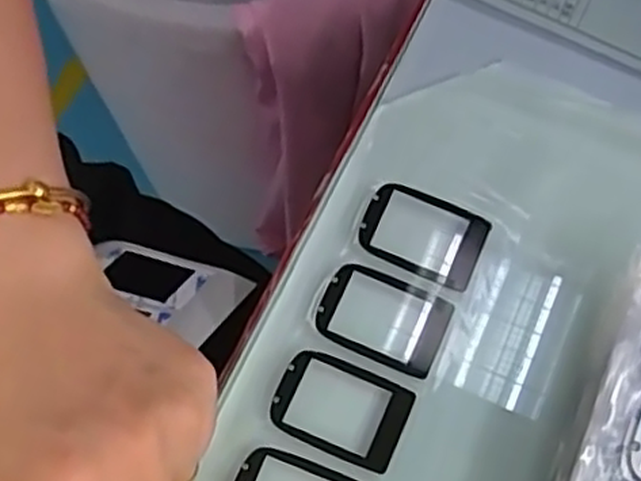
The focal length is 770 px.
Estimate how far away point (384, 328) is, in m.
0.314
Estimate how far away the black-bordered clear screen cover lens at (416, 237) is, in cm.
32.7
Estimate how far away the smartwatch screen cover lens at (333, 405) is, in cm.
30.3
